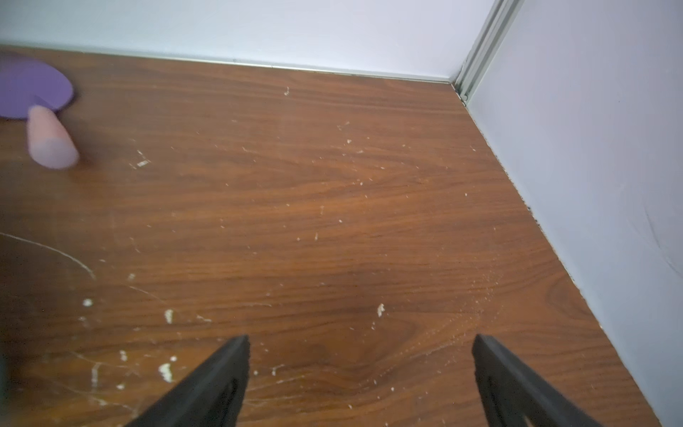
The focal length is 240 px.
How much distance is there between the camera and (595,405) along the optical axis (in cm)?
19.9

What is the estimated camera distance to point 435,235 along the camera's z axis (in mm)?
270

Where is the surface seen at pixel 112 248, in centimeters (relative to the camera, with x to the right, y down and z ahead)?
(-20.0, 2.8, 20.3)

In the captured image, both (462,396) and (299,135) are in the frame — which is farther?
(299,135)

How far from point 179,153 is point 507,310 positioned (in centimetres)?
38.3

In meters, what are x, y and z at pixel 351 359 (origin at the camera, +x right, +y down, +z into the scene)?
(0.003, 0.106, 0.188)

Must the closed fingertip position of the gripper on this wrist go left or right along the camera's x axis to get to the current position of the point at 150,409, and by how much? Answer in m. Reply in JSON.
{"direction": "left", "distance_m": 0.053}

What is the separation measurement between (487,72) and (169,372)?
0.56m

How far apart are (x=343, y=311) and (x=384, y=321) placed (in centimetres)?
3.7

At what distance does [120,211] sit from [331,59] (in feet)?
1.15

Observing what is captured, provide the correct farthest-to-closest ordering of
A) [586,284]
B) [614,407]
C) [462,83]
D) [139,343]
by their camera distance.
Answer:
[462,83] > [586,284] > [614,407] > [139,343]

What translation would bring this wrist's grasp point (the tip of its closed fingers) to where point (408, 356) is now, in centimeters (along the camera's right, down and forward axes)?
(4.5, 5.7, 10.1)

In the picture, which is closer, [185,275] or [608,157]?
[185,275]

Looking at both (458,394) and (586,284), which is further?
(586,284)

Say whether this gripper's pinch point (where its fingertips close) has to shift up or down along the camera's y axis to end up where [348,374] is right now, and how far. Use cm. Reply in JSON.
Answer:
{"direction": "down", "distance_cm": 6.2}

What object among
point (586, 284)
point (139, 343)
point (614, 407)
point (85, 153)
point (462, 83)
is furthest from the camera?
point (462, 83)

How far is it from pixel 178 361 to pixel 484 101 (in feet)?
1.73

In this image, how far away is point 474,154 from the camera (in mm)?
369

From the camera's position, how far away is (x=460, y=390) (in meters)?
0.19

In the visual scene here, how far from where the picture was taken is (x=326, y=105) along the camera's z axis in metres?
0.38

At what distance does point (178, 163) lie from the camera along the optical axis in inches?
10.45

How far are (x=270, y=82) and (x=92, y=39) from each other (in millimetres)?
243

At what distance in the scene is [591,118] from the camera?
10.73 inches

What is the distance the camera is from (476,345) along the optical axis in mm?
95

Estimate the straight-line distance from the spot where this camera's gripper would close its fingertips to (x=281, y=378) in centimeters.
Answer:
11.3

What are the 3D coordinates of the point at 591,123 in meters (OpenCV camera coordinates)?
(0.278, -0.096, 0.272)

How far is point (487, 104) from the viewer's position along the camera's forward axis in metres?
0.42
